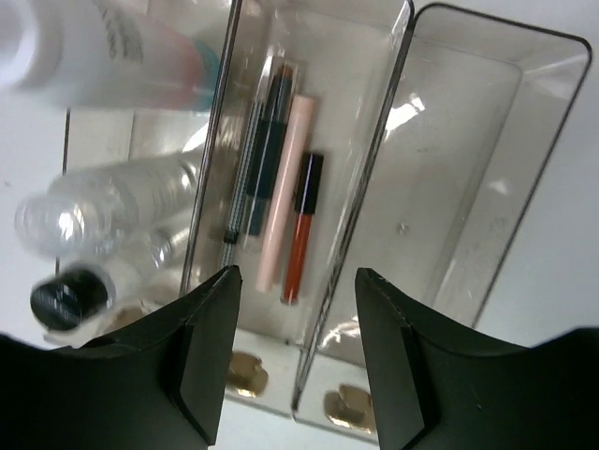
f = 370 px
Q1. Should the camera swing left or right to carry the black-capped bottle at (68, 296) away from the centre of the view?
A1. right

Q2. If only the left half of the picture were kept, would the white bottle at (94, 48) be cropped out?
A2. no

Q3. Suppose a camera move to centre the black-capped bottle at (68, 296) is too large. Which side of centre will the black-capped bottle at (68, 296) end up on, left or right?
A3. right

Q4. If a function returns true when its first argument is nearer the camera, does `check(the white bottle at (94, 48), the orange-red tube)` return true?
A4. yes

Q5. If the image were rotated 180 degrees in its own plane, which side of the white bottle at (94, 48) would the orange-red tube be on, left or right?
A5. left

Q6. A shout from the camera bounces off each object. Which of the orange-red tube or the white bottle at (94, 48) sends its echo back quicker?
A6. the white bottle

